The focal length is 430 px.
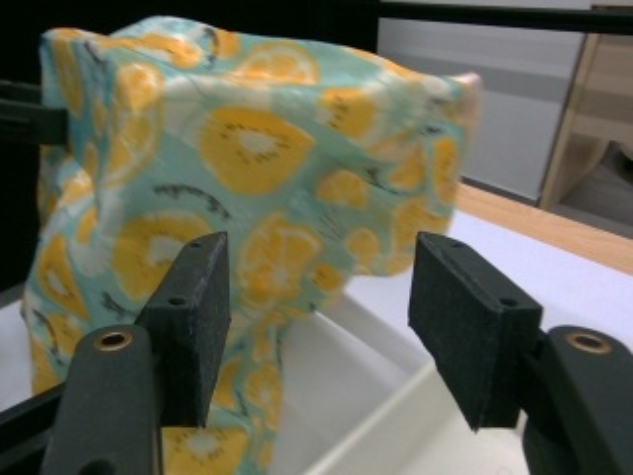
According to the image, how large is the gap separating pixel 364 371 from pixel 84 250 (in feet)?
0.798

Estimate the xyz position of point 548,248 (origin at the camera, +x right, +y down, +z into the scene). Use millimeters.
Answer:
(242, 11, 467)

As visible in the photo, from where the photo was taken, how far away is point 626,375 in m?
0.061

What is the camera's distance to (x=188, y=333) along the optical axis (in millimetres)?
69

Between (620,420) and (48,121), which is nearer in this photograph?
(620,420)

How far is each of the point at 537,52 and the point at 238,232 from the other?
1427 mm

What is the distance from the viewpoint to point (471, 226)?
0.507 meters

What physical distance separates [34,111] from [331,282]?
0.204m

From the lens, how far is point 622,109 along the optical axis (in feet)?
4.163

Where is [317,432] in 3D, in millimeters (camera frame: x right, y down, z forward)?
(0, 139, 306)

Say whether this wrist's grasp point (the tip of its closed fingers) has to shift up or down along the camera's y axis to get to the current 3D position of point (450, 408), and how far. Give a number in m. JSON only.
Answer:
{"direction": "down", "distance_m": 0.112}

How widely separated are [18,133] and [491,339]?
0.285m

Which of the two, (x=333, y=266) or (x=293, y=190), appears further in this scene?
(x=333, y=266)

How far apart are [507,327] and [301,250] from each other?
0.138 metres

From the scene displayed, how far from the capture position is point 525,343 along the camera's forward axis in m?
0.073

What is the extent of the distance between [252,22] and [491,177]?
3.248 feet

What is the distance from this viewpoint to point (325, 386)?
0.337 m

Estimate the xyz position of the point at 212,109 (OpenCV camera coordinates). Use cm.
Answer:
(-4.0, -4.9, 16.2)

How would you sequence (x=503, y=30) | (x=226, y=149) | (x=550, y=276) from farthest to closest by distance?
1. (x=503, y=30)
2. (x=550, y=276)
3. (x=226, y=149)

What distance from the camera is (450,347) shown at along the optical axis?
87mm

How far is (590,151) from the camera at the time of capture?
5.462ft

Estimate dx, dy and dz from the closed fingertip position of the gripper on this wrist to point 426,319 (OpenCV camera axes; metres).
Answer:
(0.024, 0.012, -0.016)

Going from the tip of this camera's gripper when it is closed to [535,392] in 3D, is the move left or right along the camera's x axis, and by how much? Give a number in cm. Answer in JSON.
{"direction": "right", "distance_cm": 3.4}

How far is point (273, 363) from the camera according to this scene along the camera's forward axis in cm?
24.7

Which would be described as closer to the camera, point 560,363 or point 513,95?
point 560,363

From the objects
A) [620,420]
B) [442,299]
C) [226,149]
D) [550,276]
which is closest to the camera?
[620,420]

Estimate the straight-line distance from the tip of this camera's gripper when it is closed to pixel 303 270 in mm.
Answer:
99
